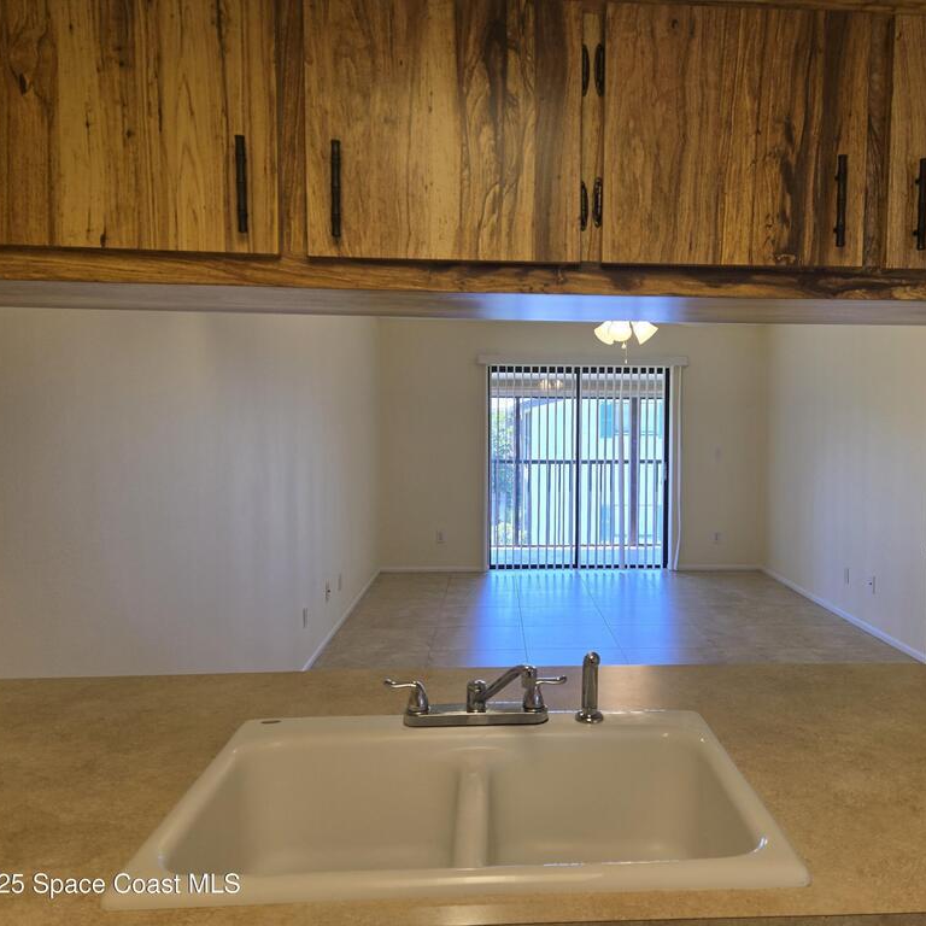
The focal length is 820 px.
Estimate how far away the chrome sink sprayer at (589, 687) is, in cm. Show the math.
Opposite edges: (589, 651), (589, 723)
Physical size ≈ 13.3 cm
Size in the image = 723 - 651 = 72 px
Depth = focal length · physical size / size in the image = 820 · 13.3 / 72 = 151.5 cm
